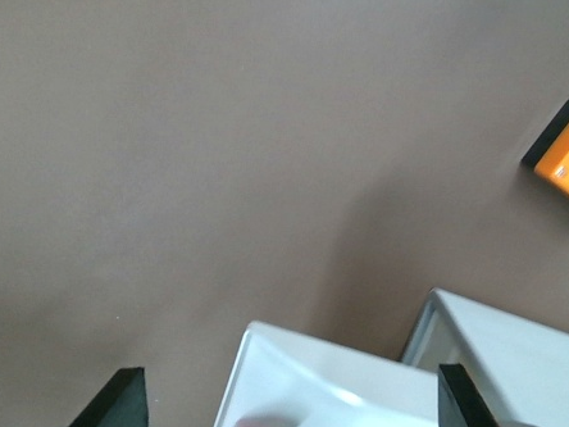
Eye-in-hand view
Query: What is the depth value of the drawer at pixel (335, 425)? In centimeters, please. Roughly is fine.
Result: Around 33 centimeters
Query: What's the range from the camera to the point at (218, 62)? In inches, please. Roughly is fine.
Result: Around 16 inches
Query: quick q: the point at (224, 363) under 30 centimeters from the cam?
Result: No
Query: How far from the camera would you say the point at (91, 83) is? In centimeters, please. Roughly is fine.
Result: Around 43 centimeters
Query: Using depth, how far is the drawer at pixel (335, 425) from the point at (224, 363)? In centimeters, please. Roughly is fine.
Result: Around 19 centimeters
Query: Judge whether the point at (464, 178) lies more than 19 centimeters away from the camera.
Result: Yes
